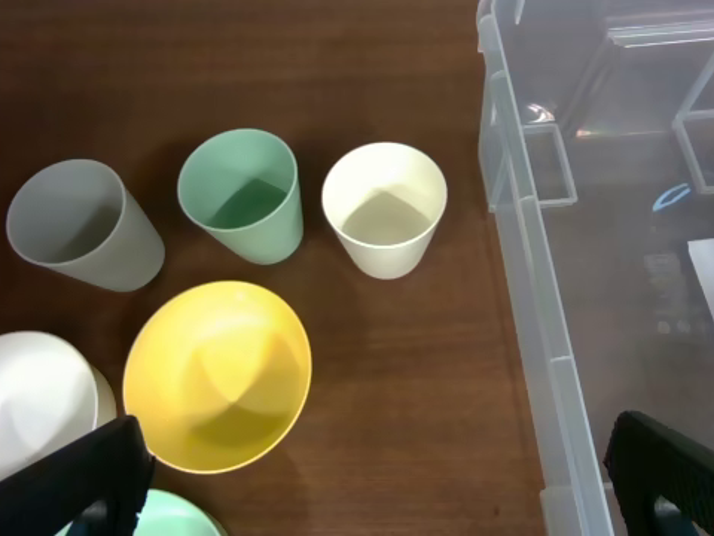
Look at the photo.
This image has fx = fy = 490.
- Does the left side of the frame lie nearer to the white bowl at (20, 396) than the right side does?
- Yes
- Holding the grey plastic cup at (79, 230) still, which way must the gripper be shifted, left or right as the camera sees it, to end up at the grey plastic cup?
- Left
- Is 'go right' good advice for getting the gripper to the grey plastic cup, judging by the camera view?
- No
- To slide the white bowl at (20, 396) to the nearest side edge of the photo, which way should it move, right or left?
- Left
